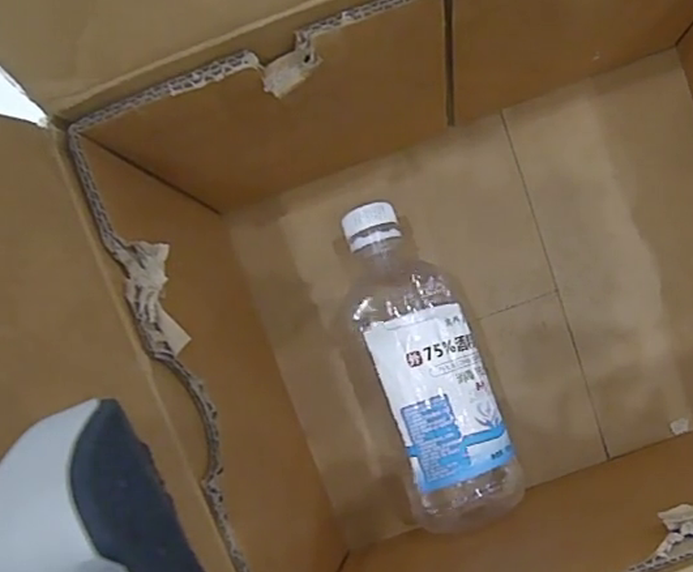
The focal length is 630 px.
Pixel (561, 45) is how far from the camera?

32.2 centimeters

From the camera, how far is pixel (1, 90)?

43.8 centimeters

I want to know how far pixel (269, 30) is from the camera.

25.0 centimeters

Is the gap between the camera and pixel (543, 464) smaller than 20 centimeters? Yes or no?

no

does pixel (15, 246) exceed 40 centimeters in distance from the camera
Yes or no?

no

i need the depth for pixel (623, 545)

23.5 centimeters

